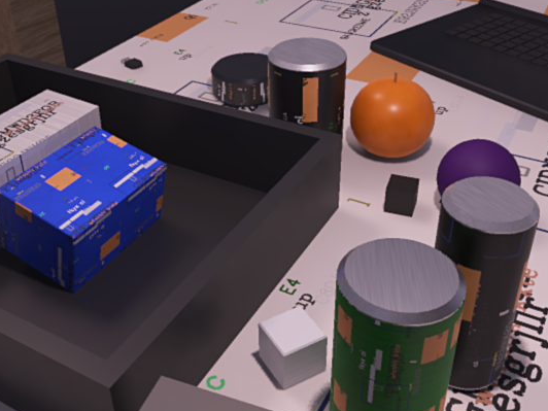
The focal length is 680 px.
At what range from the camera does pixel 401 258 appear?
36.6 cm

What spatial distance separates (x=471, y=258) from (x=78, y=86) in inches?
17.72

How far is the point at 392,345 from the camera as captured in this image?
1.119 feet

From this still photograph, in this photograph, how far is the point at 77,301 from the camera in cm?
51.1

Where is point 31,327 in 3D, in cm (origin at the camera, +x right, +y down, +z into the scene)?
(-14.0, 7.0, 39.0)

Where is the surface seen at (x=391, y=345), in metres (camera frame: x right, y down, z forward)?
(0.058, 0.069, 0.341)

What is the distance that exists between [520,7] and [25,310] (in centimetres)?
80.2

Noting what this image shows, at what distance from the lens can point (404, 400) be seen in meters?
0.364

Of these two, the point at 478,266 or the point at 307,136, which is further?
the point at 307,136

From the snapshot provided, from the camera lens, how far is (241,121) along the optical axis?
0.595 metres

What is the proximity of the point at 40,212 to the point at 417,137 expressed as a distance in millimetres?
350

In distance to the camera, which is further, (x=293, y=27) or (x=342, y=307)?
(x=293, y=27)

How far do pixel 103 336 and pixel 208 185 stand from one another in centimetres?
20.0

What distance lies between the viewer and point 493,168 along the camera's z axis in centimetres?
55.3

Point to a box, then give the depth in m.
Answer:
(80, 206), 0.501 m

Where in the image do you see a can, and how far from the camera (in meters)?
(241, 79), 0.754 meters

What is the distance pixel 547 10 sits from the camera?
3.104ft

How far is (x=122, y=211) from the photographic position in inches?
20.64
